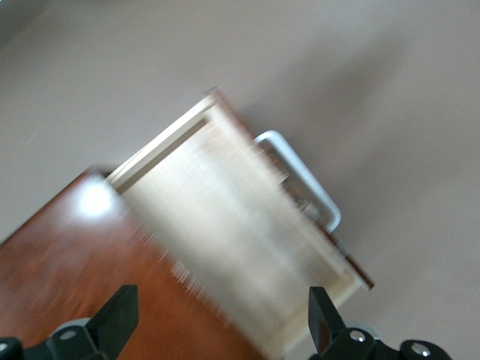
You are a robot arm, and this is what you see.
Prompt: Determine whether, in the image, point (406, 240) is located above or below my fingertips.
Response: above

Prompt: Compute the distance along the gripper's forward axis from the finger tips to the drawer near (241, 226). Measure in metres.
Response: 0.251

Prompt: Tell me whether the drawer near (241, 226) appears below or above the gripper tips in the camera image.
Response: above

